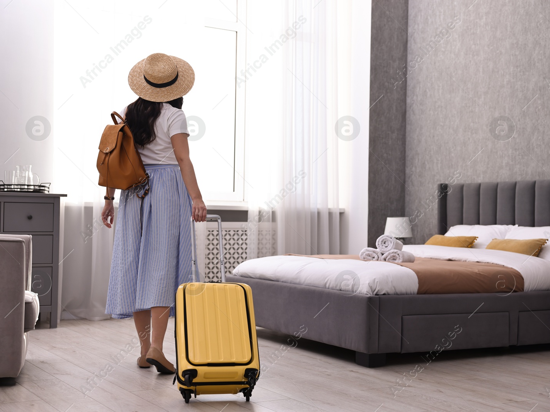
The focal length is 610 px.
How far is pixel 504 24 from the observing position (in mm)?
4744

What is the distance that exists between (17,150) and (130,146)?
90.8 inches

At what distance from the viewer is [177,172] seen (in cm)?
265

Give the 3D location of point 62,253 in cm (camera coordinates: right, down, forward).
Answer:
(-158, 36, 453)

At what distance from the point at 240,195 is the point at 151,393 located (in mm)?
3218

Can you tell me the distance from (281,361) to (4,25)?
3.23 meters

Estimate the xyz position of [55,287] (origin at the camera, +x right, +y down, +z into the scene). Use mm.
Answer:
(-1477, 545, 4091)

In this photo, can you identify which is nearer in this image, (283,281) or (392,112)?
(283,281)

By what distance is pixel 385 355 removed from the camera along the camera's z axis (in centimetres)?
306

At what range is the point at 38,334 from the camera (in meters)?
3.78

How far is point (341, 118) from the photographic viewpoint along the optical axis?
225 inches

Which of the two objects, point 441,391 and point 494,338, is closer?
point 441,391

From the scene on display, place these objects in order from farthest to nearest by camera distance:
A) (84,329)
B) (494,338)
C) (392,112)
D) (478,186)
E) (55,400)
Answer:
(392,112), (478,186), (84,329), (494,338), (55,400)

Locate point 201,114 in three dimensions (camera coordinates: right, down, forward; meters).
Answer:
(-0.63, -0.78, 5.19)

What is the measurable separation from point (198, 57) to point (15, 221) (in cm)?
201

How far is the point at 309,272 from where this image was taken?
3.50 metres

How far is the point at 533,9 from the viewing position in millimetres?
4514

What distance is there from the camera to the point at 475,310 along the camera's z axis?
10.8 ft

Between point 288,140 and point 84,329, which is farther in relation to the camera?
point 288,140

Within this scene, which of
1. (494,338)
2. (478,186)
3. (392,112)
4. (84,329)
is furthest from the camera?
(392,112)

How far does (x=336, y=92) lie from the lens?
5590 millimetres

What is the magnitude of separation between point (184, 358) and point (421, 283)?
1484mm

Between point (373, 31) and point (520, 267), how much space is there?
2.89 metres
